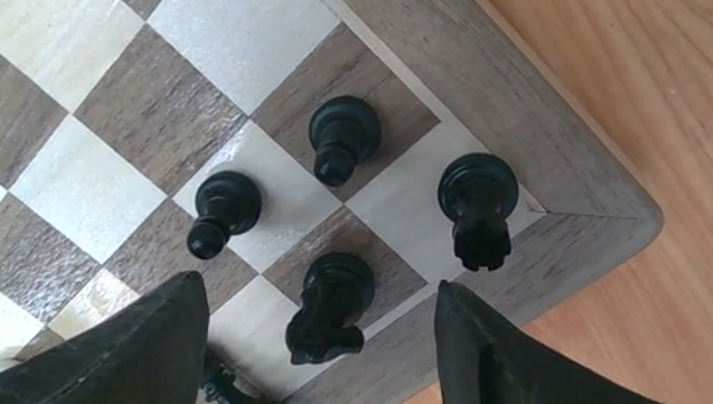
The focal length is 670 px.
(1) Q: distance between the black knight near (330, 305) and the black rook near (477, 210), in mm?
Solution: 41
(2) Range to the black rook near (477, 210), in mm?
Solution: 135
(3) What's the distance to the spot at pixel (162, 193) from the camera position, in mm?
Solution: 162
